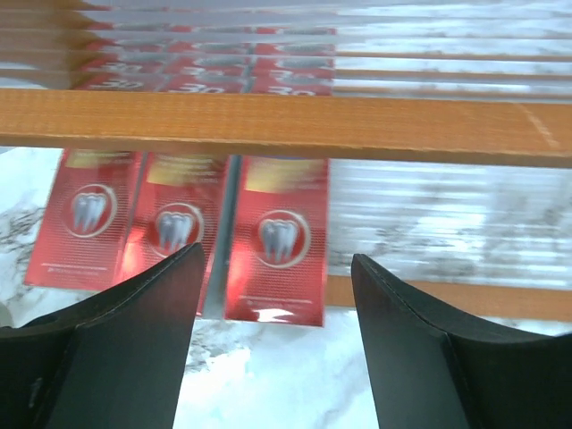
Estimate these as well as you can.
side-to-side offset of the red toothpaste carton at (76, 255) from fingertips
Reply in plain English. Around 12.0 cm to the left.
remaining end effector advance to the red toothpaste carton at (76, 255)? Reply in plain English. Approx. 3.4 cm.
